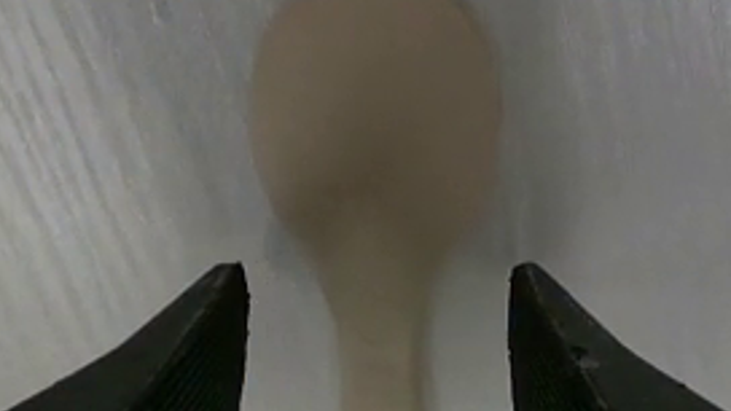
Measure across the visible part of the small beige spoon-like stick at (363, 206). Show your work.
Real span ≈ 3.1 cm
Edges: (272, 206), (485, 206)
Span in pixels = 485 - 272 = 213 px
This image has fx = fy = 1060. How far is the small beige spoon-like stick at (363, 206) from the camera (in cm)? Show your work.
Distance = focal length · real span / span in pixels = 1060 · 3.1 / 213 = 15.4 cm
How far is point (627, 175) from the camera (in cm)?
14.7
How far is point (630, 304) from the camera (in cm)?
15.5
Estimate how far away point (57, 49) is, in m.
0.148
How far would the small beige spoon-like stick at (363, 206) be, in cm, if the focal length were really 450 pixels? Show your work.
Distance = focal length · real span / span in pixels = 450 · 3.1 / 213 = 6.5 cm
